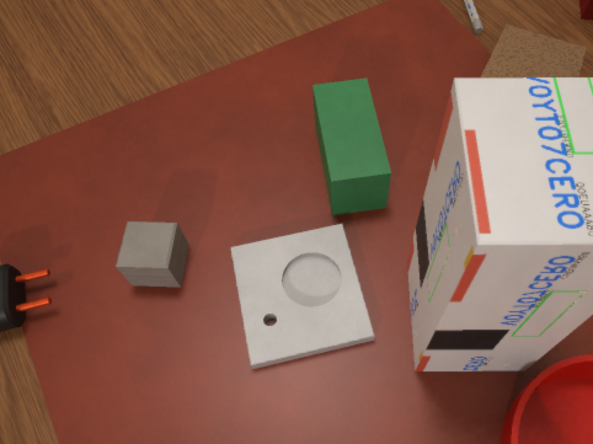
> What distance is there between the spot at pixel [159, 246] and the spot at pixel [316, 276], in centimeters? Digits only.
9.4
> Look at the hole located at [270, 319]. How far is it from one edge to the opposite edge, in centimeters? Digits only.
0.8
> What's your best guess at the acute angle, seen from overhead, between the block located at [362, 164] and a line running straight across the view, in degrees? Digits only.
83
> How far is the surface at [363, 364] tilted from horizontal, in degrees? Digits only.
0
